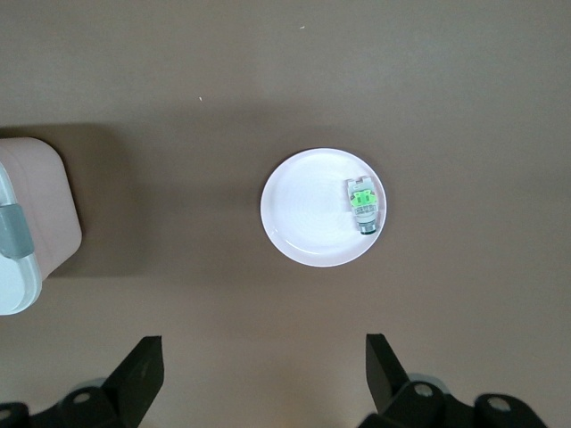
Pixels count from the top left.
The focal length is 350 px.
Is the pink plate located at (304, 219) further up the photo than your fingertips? Yes.
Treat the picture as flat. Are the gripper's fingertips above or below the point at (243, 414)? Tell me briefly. The gripper's fingertips appear above the point at (243, 414) in the picture.
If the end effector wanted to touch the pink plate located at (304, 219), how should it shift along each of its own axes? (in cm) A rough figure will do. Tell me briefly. The move is 4cm to the right, 1cm up and 37cm forward.
